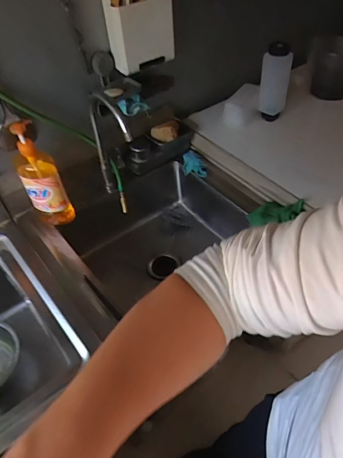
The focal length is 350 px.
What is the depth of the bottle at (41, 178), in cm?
87.9
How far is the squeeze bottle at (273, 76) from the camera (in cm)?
105.6
